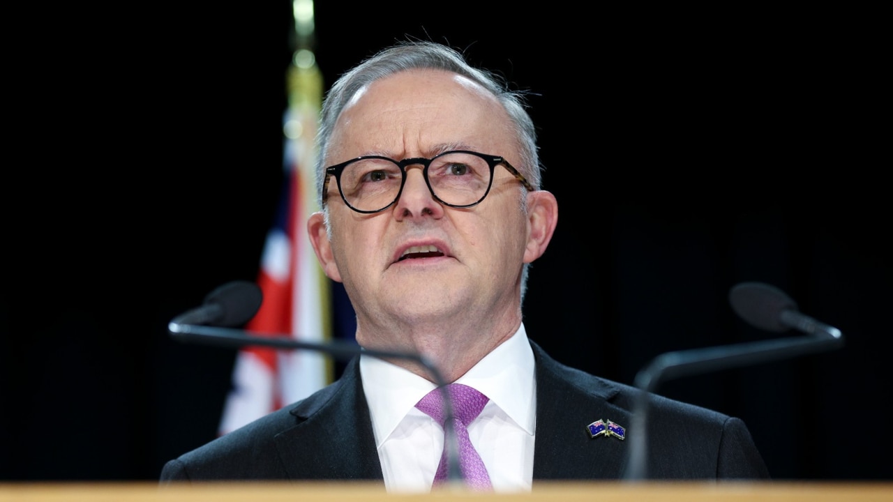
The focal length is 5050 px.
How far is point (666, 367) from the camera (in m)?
3.625
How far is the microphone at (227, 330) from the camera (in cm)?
364.7
